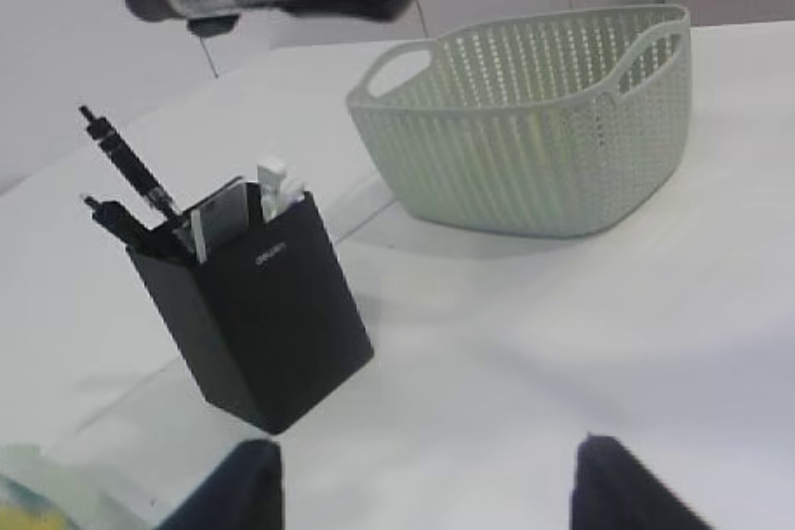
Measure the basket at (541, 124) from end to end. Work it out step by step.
True span ≈ 21.0 cm
Edge pixels: (366, 144), (690, 112)
Span in the image = √((690 - 366)² + (144 - 112)²) = 326 px
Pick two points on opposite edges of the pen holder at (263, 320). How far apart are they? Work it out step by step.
True span ≈ 9.8 cm
Edge pixels: (182, 351), (340, 268)
Span in the image = √((340 - 182)² + (351 - 268)²) = 178 px
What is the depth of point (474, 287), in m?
0.510
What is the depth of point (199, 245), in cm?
38.5
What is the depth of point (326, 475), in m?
0.402
